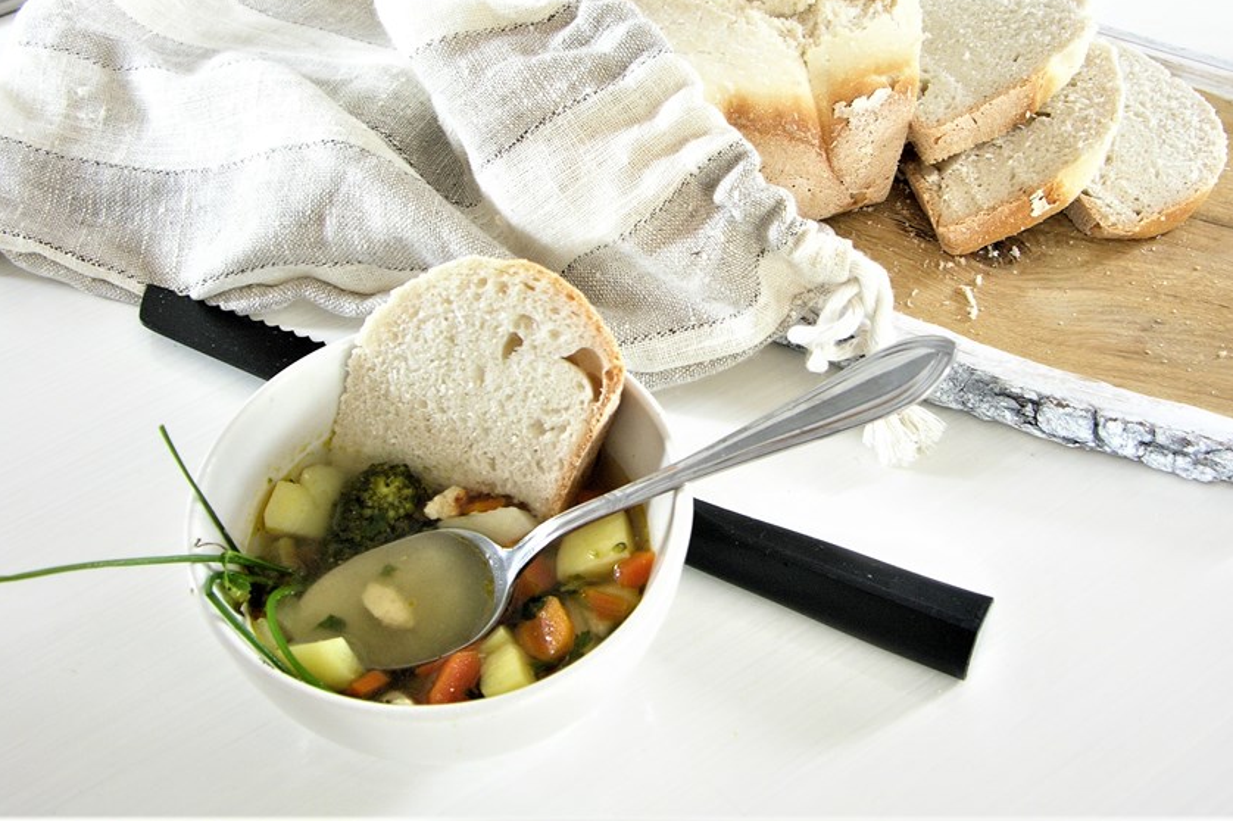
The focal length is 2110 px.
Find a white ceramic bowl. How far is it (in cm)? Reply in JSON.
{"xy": [461, 723], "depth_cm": 52.0}
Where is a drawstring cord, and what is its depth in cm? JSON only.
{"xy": [860, 337], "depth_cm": 66.8}
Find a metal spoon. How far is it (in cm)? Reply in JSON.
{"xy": [484, 573], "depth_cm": 56.4}
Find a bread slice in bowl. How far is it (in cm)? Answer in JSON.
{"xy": [483, 381], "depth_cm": 58.8}
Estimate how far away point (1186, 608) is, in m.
0.621
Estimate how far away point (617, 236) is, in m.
0.675
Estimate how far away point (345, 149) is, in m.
0.693
